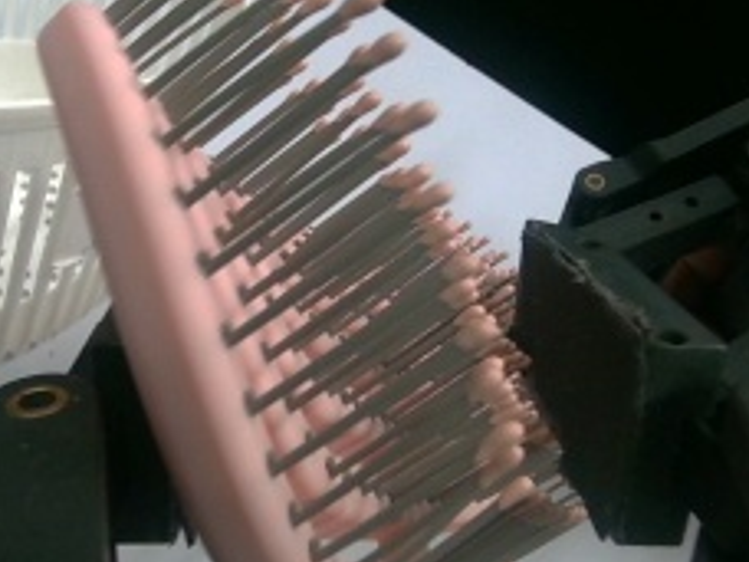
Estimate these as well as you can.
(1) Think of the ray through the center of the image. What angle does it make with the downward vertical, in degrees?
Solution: 51°.
